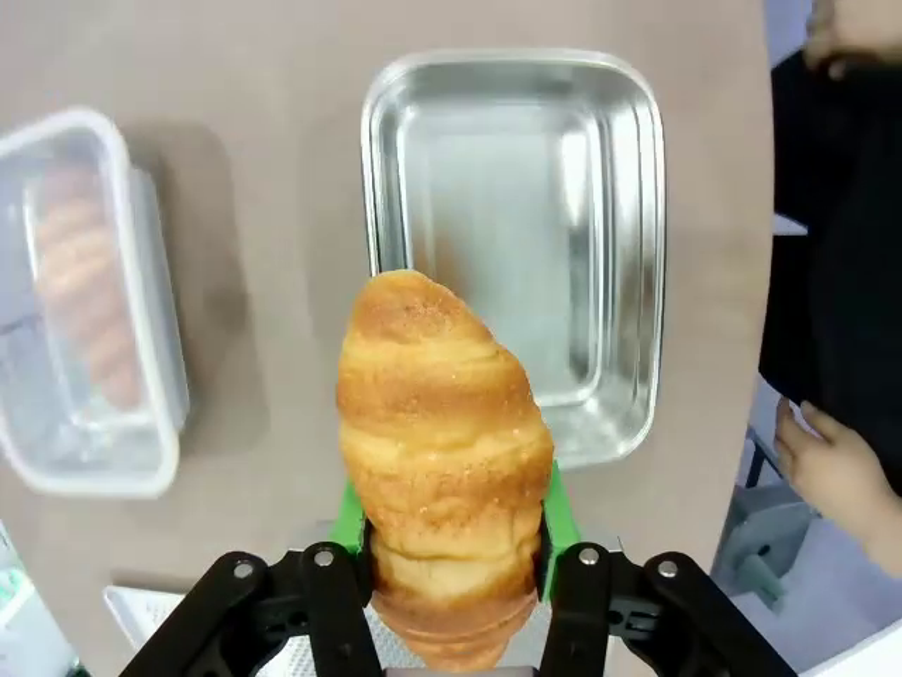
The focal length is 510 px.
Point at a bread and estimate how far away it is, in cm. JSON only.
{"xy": [446, 437], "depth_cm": 10.6}
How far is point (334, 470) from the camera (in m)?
0.294
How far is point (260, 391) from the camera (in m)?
0.276
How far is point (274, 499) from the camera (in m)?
0.298
